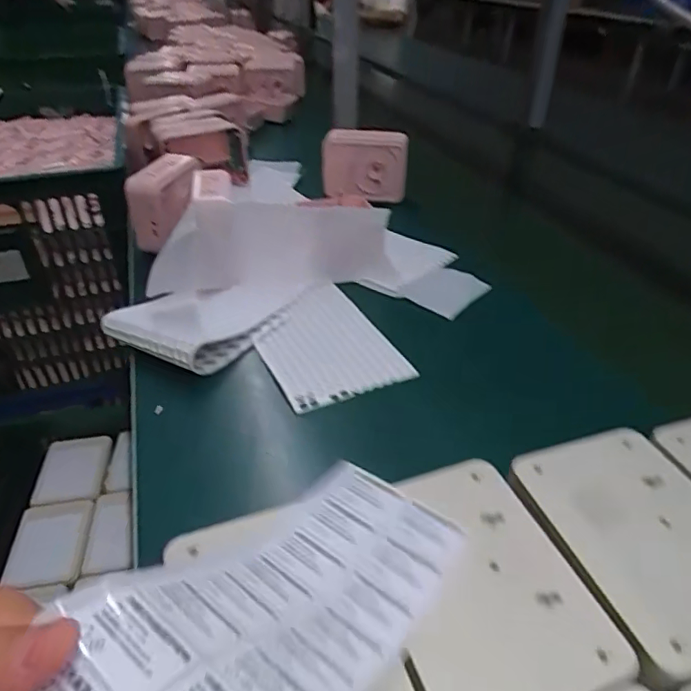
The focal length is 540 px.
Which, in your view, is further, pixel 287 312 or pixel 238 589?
pixel 287 312

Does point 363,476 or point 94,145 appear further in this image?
point 94,145

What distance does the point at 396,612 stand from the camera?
0.270 meters

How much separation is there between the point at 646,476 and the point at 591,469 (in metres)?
0.034

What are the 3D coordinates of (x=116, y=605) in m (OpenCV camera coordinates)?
(-0.083, 0.094, 0.194)

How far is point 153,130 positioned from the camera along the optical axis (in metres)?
0.833

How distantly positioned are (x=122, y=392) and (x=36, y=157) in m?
0.460

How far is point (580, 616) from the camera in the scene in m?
0.274

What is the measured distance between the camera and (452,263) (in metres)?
0.658

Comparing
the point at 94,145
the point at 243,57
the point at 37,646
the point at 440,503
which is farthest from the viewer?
the point at 243,57

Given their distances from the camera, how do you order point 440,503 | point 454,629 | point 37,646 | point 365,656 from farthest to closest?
point 440,503 → point 454,629 → point 365,656 → point 37,646

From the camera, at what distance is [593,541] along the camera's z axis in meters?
0.301

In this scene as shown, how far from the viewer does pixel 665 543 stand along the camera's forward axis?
0.305 meters

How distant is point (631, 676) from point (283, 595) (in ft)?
0.550

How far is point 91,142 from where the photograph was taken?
3.361ft

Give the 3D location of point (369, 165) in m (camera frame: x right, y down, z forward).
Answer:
(0.035, -0.265, 0.790)

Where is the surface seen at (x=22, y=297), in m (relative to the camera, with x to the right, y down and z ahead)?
(-0.519, -0.077, 0.860)

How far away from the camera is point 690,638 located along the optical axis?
0.263 meters

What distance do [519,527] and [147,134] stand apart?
0.812 metres

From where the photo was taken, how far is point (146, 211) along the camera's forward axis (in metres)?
0.645

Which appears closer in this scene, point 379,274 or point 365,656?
point 365,656

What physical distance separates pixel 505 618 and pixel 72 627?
0.203 m

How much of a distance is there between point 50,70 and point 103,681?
4.761 feet
